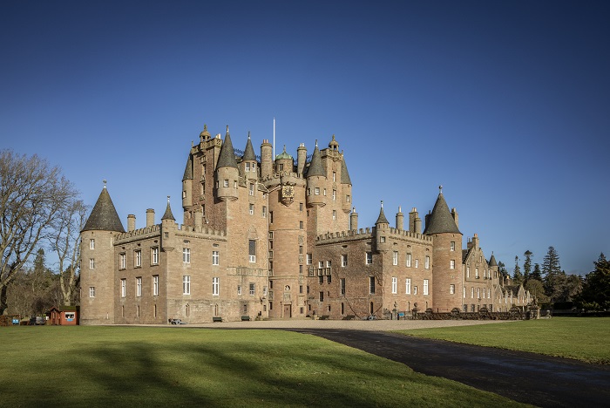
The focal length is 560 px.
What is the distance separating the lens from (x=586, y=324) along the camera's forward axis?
41969 millimetres

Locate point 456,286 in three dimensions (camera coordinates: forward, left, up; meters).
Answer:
(67.94, -18.33, -9.99)

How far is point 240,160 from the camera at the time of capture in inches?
2749

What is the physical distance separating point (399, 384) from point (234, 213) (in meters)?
49.9

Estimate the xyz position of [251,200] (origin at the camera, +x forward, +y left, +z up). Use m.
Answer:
(67.06, 6.41, 0.47)

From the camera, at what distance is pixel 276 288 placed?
221ft

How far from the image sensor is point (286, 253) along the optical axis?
223 feet

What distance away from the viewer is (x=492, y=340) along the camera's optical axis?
29047 mm

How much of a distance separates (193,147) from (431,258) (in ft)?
108

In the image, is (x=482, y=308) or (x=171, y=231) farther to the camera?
(x=482, y=308)

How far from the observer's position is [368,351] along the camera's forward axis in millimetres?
24578

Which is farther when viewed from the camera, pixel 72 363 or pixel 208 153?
pixel 208 153

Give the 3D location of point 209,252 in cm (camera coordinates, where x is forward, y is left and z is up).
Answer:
(6109, 1040, -527)

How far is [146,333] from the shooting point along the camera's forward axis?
3516 centimetres

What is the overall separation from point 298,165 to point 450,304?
84.2 ft

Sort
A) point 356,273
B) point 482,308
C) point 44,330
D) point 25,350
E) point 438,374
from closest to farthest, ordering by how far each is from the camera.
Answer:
point 438,374 < point 25,350 < point 44,330 < point 356,273 < point 482,308

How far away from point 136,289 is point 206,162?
17026 mm

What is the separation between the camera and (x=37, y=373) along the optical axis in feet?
56.0

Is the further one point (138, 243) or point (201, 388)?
point (138, 243)

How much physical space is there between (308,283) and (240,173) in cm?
1607

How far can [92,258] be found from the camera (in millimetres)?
63906

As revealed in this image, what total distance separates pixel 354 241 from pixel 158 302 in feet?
75.7

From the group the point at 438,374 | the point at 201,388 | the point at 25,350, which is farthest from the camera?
the point at 25,350
